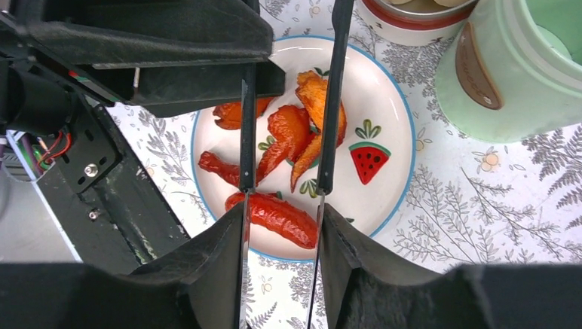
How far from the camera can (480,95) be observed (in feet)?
0.684

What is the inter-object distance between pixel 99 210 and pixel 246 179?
0.962ft

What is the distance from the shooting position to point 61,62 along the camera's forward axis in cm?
12.5

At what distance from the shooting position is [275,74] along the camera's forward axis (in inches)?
6.12

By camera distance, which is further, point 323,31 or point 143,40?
point 323,31

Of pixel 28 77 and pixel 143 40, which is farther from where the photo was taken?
pixel 28 77

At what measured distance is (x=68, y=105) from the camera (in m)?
0.350

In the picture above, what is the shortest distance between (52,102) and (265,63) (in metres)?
0.294

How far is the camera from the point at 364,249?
0.090 m

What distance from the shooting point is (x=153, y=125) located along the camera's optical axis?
0.350 m

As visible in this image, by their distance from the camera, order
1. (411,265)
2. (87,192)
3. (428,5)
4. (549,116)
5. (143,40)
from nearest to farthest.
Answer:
(411,265), (143,40), (549,116), (428,5), (87,192)

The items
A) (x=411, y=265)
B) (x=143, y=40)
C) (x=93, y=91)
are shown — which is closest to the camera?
(x=411, y=265)

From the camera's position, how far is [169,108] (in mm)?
169

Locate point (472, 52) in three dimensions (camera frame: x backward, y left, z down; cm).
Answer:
(-19.6, -10.8, -6.7)

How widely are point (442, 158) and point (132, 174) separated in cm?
31.3

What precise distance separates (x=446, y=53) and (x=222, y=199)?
0.230 meters

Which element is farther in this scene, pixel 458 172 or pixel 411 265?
pixel 458 172

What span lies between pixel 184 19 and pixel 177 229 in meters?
0.258

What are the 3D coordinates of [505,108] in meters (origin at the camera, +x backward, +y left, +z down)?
(-0.198, -0.129, -0.034)

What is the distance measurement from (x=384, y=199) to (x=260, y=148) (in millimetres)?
123

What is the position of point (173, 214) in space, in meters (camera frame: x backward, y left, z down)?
(-0.338, 0.123, 0.052)

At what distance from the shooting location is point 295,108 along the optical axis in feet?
0.977

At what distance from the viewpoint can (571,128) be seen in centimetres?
26.9
